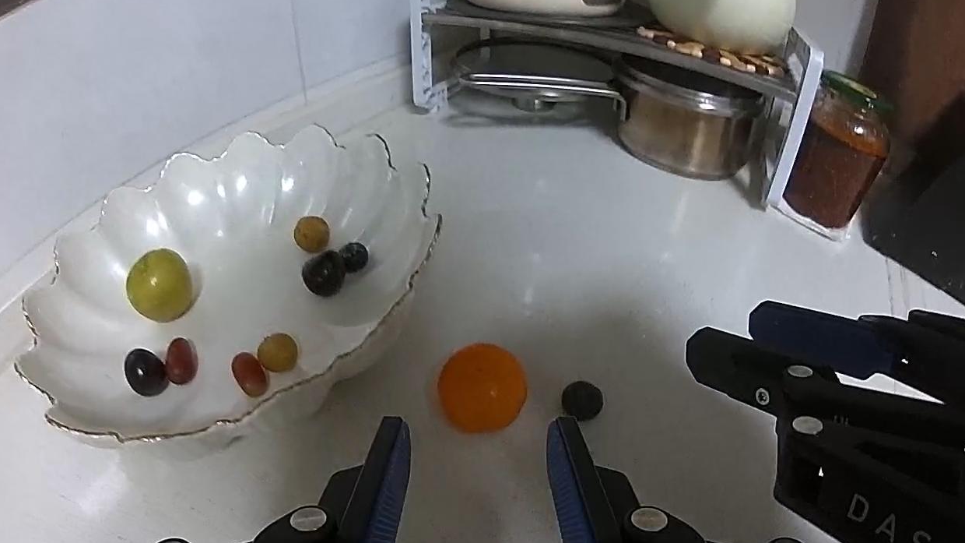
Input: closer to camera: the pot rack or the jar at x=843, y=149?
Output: The jar.
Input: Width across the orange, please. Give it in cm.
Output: Roughly 4.4 cm.
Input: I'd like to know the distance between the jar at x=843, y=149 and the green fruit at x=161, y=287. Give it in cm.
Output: The distance is about 55.5 cm.
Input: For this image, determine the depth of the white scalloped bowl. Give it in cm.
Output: Around 34.6 cm.
